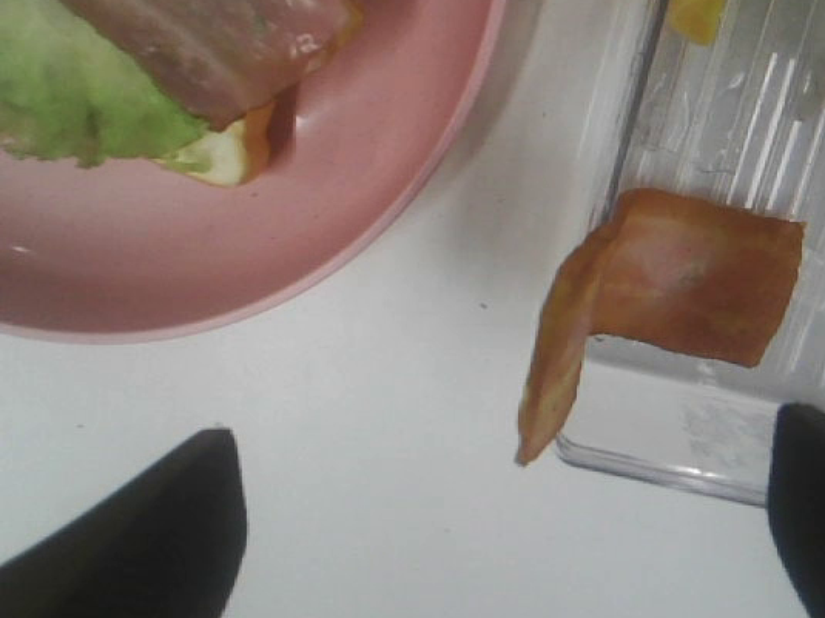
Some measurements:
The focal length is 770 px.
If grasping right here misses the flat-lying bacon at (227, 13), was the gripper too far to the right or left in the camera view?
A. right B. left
A

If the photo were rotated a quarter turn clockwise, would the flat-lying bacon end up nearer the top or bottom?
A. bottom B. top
B

